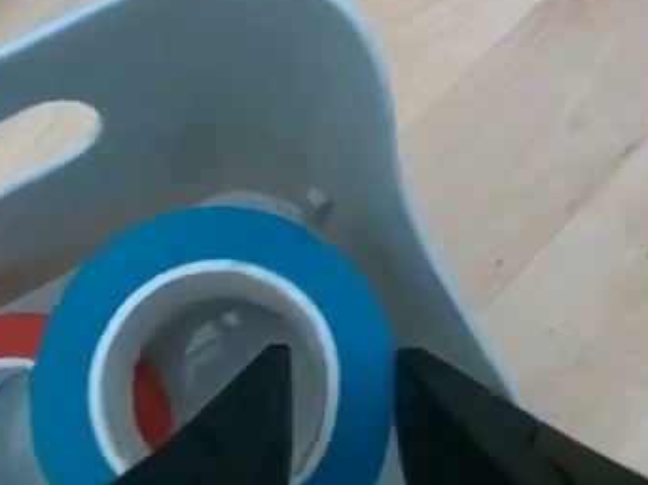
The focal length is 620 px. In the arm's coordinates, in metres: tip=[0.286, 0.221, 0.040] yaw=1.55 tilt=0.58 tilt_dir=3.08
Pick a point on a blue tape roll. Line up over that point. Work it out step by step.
Blue tape roll: pixel (198, 233)
Where the gripper would land: (338, 365)
Gap right in the image ≈ -0.024 m
Gap up in the image ≈ 0.022 m
Image right, in the arm's axes = (cos(yaw), sin(yaw)) = (cos(1.55), sin(1.55)) = (0.021, 1.000)
Image up, in the arm's axes = (-sin(yaw), cos(yaw)) = (-1.000, 0.021)
Move = gap right * image right + gap up * image up = -0.024 * (0.021, 1.000) + 0.022 * (-1.000, 0.021) = (-0.023, -0.024) m
Goal = tip + move = (0.286, 0.221) + (-0.023, -0.024) = (0.263, 0.197) m
Distance to move = sqrt((-0.023)^2 + (-0.024)^2) = 0.033 m
Already lined up (within 0.02 m)? 0.033 >= 0.02, so no
